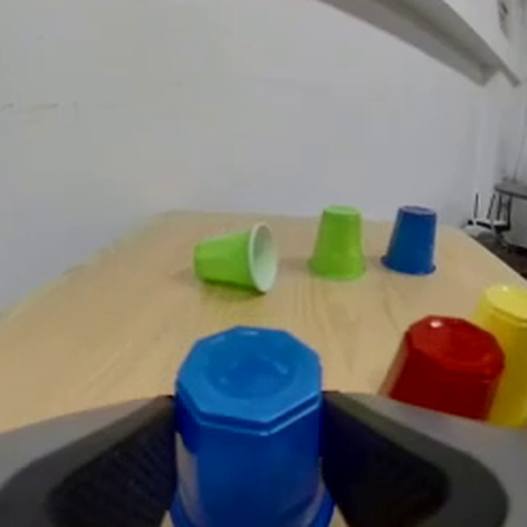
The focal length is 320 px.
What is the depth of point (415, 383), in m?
0.131
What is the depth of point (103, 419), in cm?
7.4
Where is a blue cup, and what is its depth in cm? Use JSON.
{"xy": [249, 504], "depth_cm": 8.0}
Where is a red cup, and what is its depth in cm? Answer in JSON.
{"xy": [449, 362], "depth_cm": 12.1}
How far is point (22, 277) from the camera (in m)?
0.535
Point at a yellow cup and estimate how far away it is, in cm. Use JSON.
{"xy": [519, 315], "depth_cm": 14.7}
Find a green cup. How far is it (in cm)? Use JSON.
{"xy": [241, 260], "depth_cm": 31.3}
